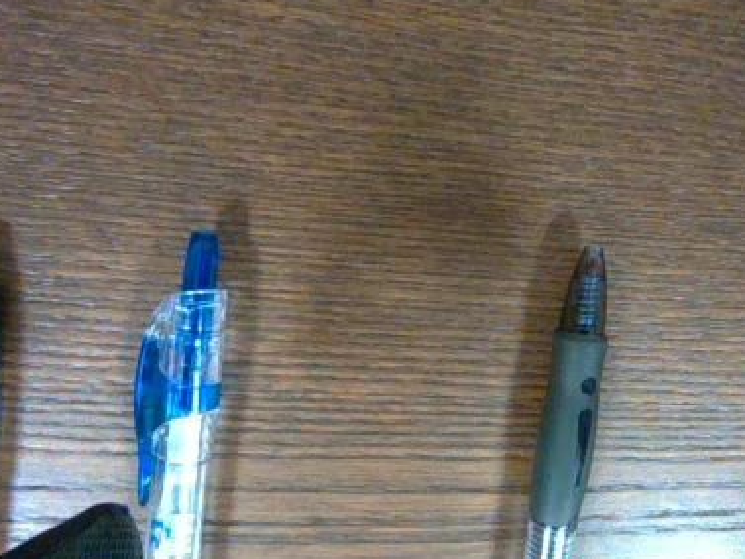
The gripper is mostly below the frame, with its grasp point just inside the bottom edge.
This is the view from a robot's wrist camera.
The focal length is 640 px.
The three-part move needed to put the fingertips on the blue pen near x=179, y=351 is 0.050 m to the left, 0.014 m up and 0.030 m forward.
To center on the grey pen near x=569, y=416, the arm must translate right.
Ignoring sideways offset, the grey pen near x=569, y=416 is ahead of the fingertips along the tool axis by 0.033 m.
